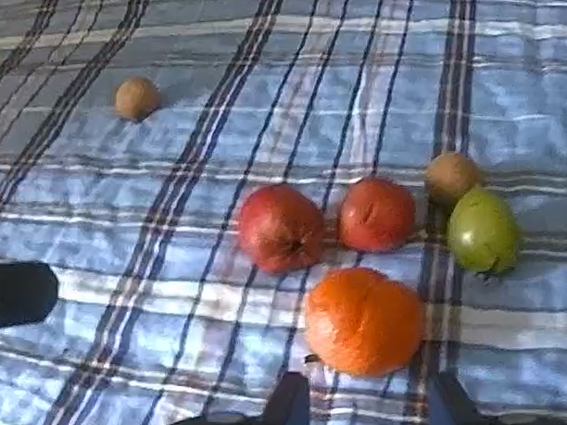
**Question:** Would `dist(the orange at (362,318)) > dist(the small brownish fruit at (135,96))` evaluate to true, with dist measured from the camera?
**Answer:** no

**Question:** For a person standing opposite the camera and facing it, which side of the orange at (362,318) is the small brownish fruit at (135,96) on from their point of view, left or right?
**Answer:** right

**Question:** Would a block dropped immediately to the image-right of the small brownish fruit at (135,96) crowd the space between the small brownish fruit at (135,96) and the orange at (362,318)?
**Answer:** yes

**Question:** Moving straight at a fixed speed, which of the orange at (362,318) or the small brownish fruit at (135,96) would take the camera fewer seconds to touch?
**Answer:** the orange

